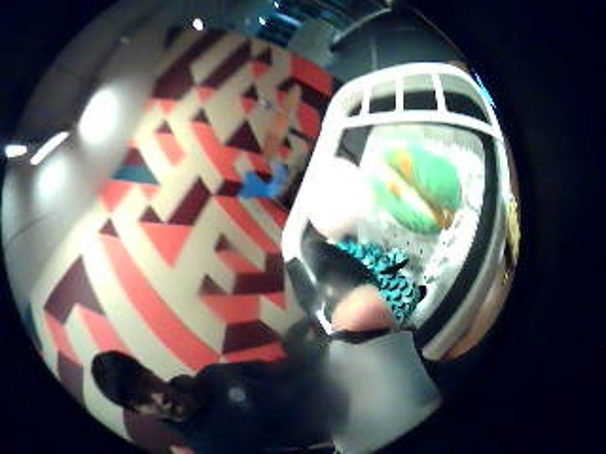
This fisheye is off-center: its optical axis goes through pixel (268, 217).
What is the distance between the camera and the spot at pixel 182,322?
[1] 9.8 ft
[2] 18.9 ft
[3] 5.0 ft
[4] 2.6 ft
4
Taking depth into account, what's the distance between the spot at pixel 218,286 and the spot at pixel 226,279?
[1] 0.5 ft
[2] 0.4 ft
2
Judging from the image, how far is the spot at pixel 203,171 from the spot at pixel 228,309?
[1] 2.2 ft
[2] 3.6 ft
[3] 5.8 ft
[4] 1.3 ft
3
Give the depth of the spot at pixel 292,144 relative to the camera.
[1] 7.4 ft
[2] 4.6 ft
1
